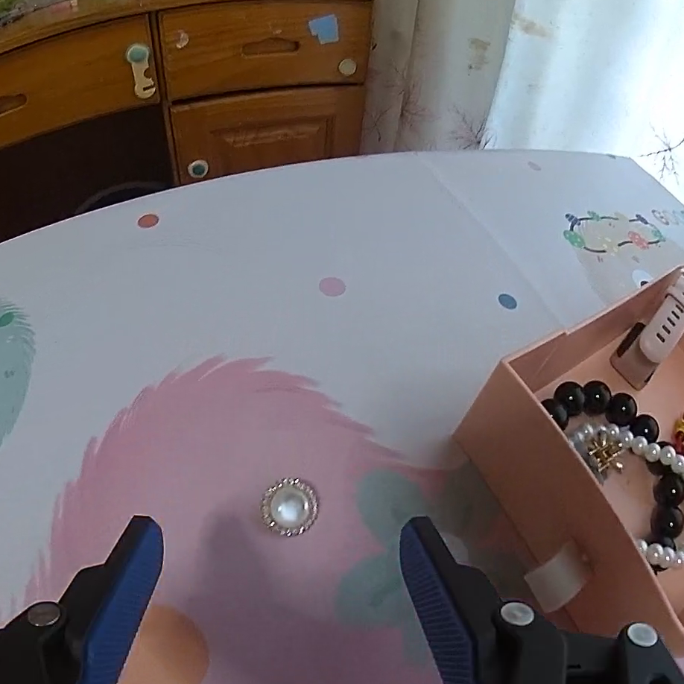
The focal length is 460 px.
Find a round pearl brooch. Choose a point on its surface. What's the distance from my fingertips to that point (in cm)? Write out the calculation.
Where the fingertips would meet: pixel (282, 516), depth ≈ 13.1 cm
Round pearl brooch: pixel (289, 509), depth ≈ 15.5 cm
Forward = object depth - fingertip depth = 15.5 - 13.1 = 2.4 cm
Right of the fingertips ≈ 0.2 cm
Down from the fingertips ≈ 0.4 cm
Distance = √(forward² + right² + down²) = √(2.4² + 0.2² + 0.4²) = 2.4 cm
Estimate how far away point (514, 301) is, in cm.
21.0
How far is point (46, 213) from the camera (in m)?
0.797
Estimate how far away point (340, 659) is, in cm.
12.8
